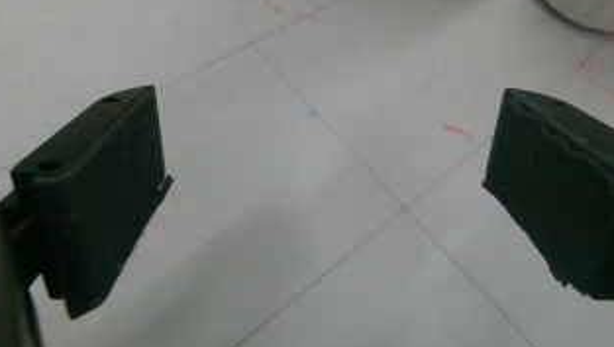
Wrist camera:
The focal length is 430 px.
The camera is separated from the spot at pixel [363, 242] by 14.2 cm.
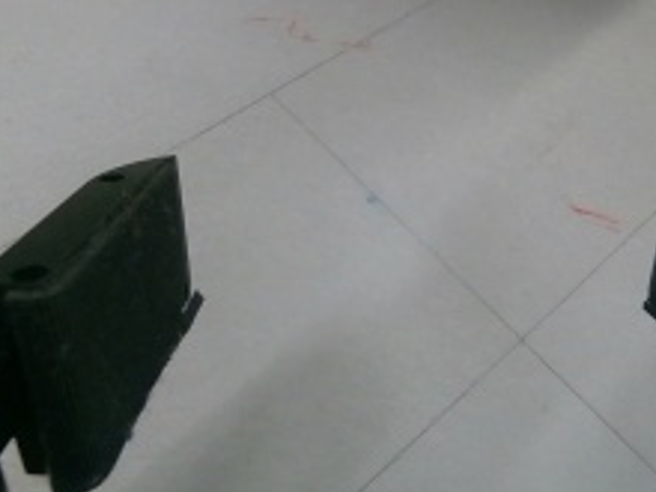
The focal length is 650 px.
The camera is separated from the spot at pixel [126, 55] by 18.2 cm.
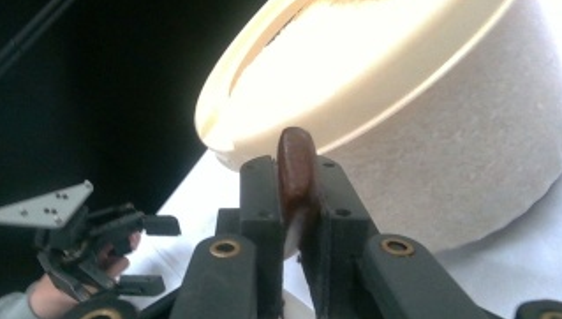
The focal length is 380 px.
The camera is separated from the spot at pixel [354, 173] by 17.8 cm.
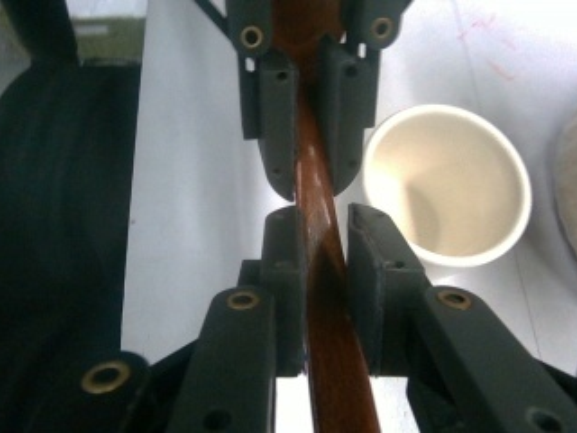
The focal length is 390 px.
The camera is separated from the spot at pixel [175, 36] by 23.5 cm.
